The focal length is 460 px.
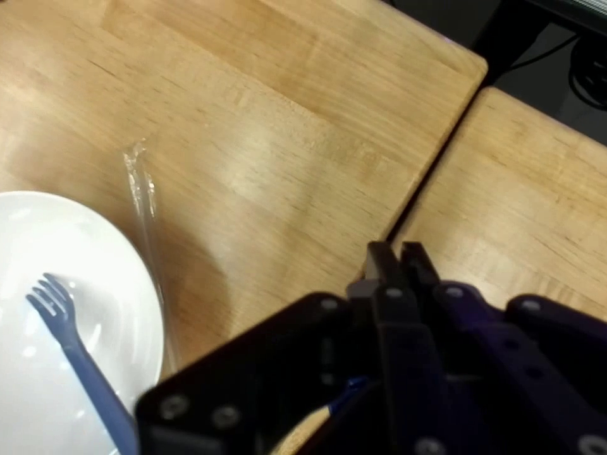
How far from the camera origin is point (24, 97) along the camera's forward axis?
0.362 metres

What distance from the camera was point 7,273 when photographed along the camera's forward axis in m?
0.334

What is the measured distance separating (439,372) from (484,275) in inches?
10.22

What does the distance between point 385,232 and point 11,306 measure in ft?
0.900

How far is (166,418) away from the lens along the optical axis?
0.271 feet

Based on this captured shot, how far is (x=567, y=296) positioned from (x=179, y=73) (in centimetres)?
32.5

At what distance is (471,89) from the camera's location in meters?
0.332

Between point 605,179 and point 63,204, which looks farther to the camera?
point 605,179

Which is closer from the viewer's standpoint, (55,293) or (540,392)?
(540,392)

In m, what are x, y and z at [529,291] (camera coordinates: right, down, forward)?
(0.160, 0.045, 0.324)

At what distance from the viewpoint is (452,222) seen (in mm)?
331

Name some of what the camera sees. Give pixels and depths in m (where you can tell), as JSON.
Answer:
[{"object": "blue cup", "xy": [348, 392]}, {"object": "clear thin plastic strip", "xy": [145, 209]}, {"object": "blue-grey fork", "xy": [76, 357], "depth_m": 0.300}, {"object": "white bowl", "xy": [6, 234], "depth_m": 0.317}]

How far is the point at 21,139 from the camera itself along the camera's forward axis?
36.1 cm

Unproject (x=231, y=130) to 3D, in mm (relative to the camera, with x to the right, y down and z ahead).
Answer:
(-53, -72, 347)

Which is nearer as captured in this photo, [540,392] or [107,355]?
[540,392]

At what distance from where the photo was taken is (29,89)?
36.2 centimetres

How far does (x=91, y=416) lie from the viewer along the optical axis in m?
0.309
